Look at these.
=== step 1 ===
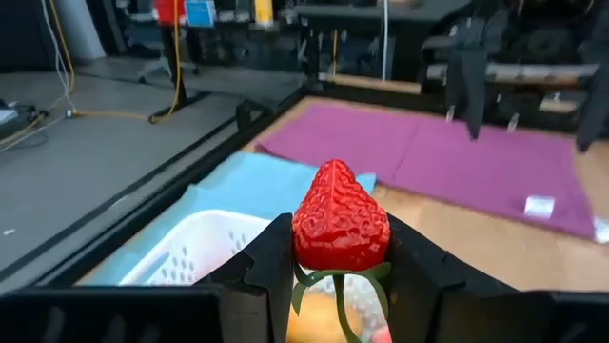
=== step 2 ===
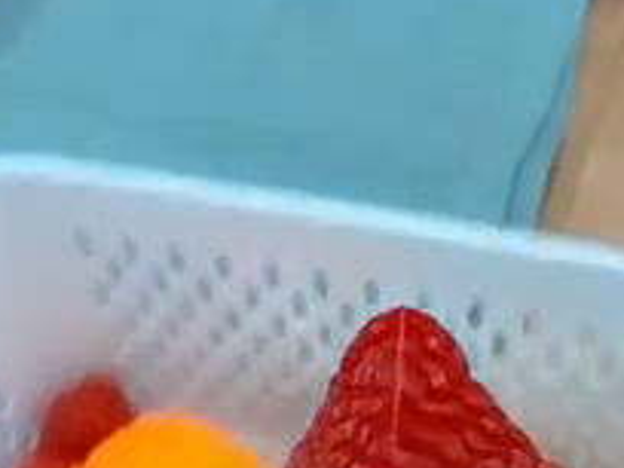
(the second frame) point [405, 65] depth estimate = 0.35 m.
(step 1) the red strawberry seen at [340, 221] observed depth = 0.09 m.
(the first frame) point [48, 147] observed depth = 2.35 m.
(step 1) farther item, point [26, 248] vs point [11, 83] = Point [11, 83].
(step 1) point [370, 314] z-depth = 0.24 m.
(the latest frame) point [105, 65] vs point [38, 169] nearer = Point [38, 169].
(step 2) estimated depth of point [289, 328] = 0.22 m.
